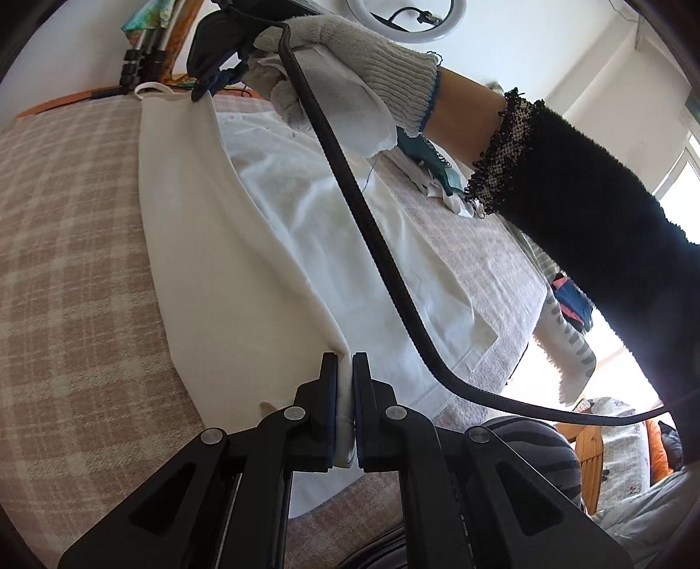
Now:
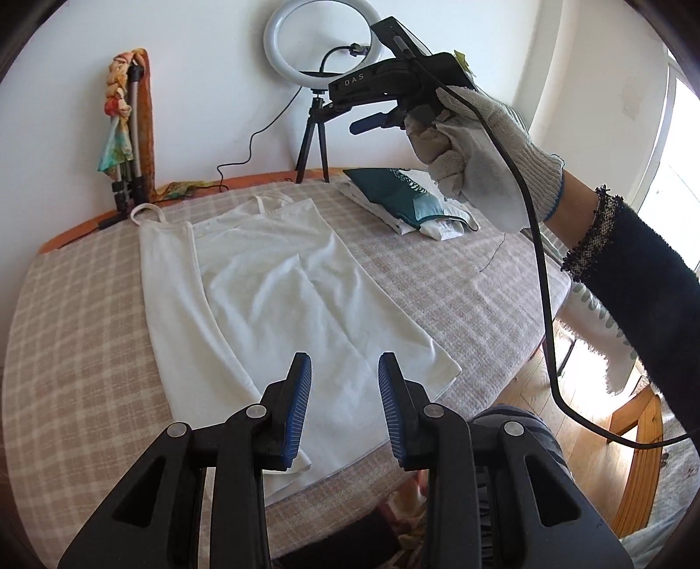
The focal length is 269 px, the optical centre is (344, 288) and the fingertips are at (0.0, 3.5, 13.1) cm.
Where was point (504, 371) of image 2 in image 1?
[517, 349]
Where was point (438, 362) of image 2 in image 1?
[477, 325]
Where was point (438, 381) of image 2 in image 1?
[480, 343]
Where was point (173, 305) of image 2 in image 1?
[185, 183]
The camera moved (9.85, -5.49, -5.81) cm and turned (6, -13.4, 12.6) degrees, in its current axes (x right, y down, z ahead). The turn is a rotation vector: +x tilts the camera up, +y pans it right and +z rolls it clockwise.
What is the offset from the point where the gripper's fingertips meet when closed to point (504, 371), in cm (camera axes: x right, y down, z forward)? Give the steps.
Match in image 1: (517, 349)
Lens distortion: too large to triangulate
Depth by eye ≈ 27.7 cm
Right of the camera ≈ 19.7 cm
Down from the camera ≈ 10.2 cm
From the fingertips = (right, down, depth) − fingertips = (19.7, 10.2, 27.7) − (0.0, 3.5, 13.1) = (19.7, 6.7, 14.6) cm
Would the fingertips close on that exact spot? no
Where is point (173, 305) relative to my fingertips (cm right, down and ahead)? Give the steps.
Match in image 1: (185, 183)
Lens distortion: too large to triangulate
Depth by eye ≈ 25.2 cm
Right of the camera ≈ -18.8 cm
Down from the camera ≈ 1.8 cm
From the fingertips = (right, down, depth) − fingertips = (-18.8, 1.8, 25.2) − (0.0, 3.5, 13.1) = (-18.8, -1.7, 12.1) cm
Would the fingertips close on that exact spot? no
